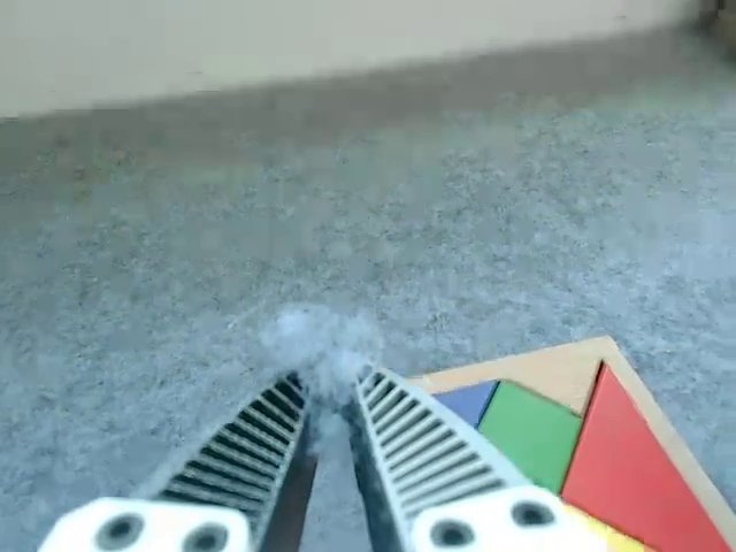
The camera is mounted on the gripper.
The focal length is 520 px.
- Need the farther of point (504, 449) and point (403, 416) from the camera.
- Point (504, 449)
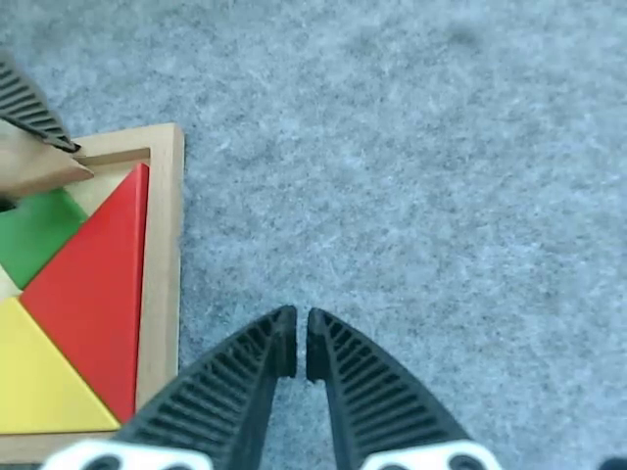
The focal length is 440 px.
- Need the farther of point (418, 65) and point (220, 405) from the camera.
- Point (418, 65)
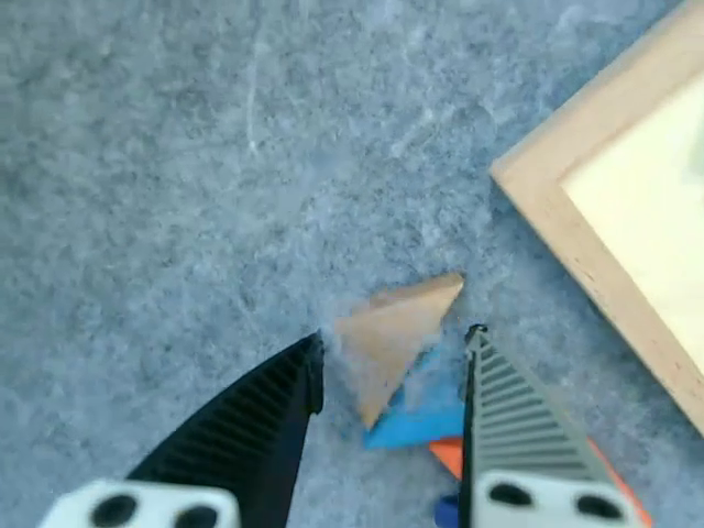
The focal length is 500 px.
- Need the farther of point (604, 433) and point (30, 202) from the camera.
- Point (604, 433)
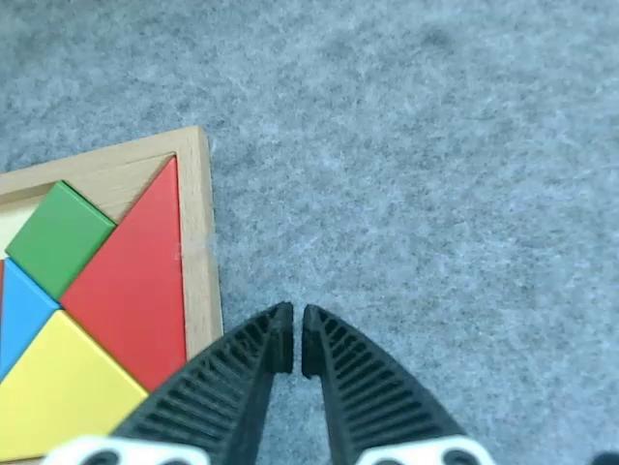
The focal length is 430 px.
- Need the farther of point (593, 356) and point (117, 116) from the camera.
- Point (117, 116)
